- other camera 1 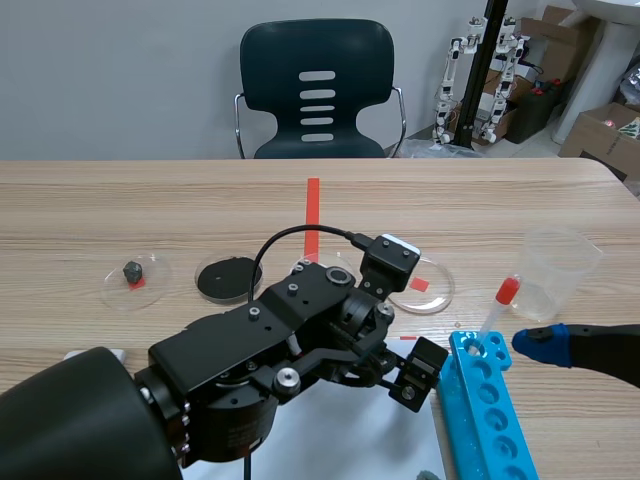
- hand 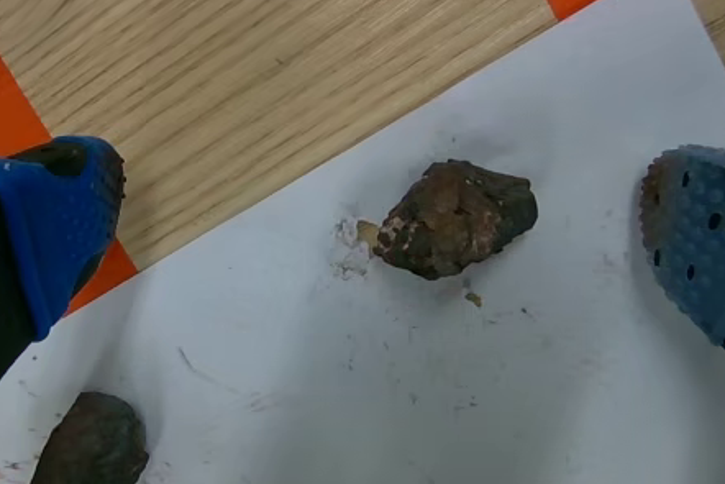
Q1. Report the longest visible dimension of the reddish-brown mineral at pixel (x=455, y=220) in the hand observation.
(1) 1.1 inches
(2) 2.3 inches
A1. 1

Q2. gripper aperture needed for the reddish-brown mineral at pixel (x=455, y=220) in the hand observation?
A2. 0.7 inches

